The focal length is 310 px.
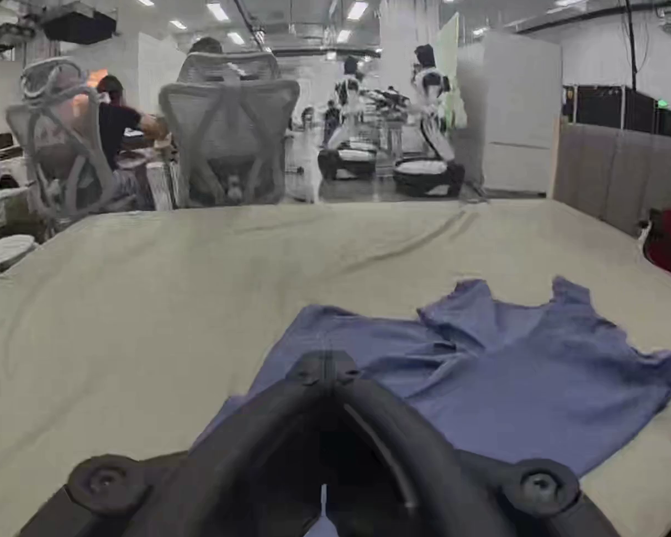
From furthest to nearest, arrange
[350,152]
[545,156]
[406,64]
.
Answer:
[406,64] > [350,152] > [545,156]

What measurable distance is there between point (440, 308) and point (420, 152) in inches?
133.86

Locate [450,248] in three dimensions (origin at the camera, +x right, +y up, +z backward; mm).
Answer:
(283, 43, -740)

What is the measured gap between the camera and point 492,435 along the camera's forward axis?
0.291 m

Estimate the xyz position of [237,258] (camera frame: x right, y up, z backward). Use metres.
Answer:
(-0.221, 0.019, -0.687)

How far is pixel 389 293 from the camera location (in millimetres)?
568

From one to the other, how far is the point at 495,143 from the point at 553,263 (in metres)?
2.752

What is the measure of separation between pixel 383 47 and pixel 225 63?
17.550ft

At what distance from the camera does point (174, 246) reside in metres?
0.744

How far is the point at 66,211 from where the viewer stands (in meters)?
1.012

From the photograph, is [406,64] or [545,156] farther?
[406,64]

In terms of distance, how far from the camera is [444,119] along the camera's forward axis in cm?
287.1

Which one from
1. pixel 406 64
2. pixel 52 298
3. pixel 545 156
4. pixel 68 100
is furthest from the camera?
pixel 406 64

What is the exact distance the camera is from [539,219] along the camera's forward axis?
0.941 metres

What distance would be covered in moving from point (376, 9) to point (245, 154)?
21.774ft

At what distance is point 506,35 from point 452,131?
4.379ft

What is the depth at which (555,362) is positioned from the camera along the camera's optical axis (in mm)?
366

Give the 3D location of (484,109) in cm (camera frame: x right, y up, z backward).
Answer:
(156.6, 158.1, -273.4)

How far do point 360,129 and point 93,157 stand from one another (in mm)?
3299

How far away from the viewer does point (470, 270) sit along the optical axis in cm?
64.1

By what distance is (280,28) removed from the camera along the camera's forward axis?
20.128ft

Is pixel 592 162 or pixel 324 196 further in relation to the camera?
pixel 324 196

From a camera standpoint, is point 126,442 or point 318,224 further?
point 318,224
